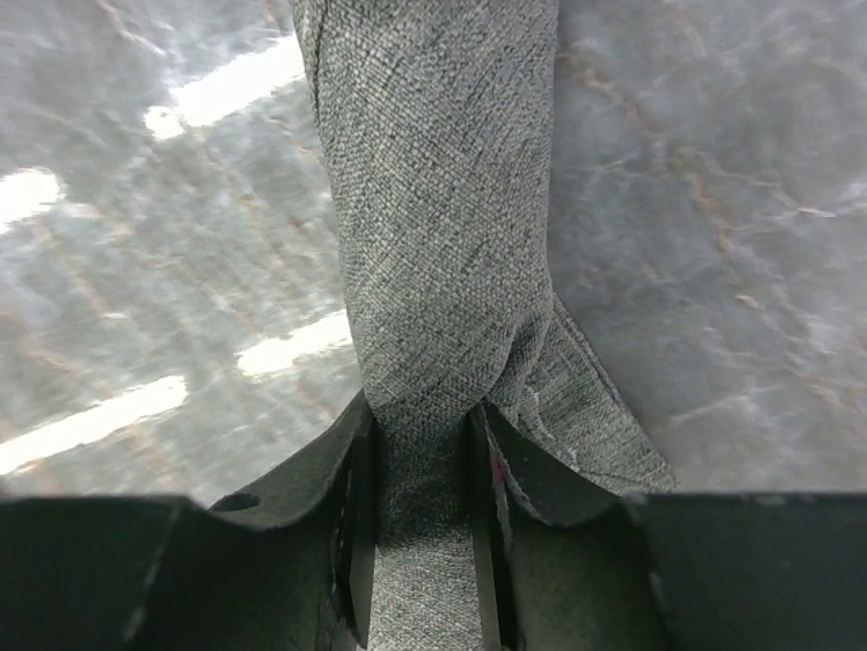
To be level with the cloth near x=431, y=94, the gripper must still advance 14 millimeters.
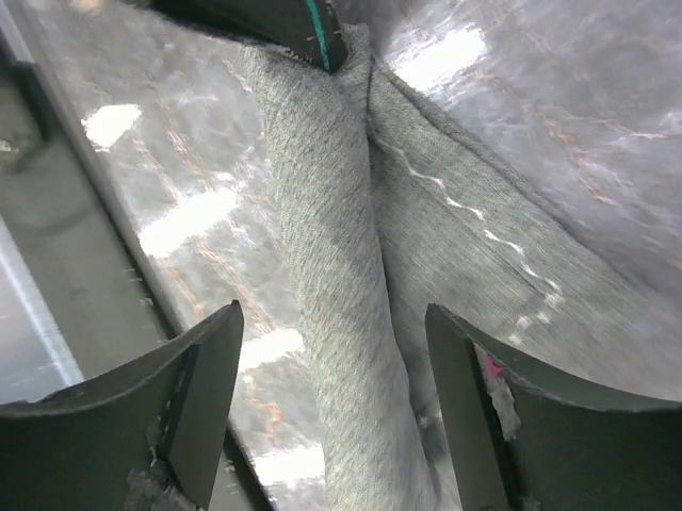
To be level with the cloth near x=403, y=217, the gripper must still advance 67 millimeters.
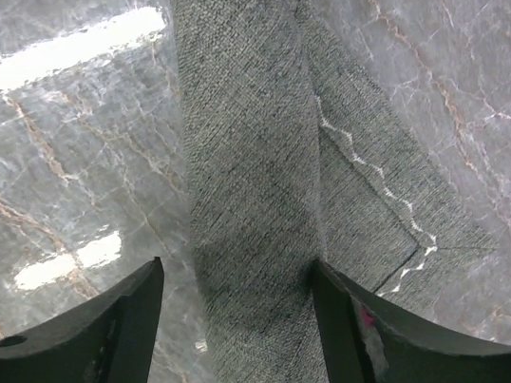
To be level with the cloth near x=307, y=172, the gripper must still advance 19 millimeters.
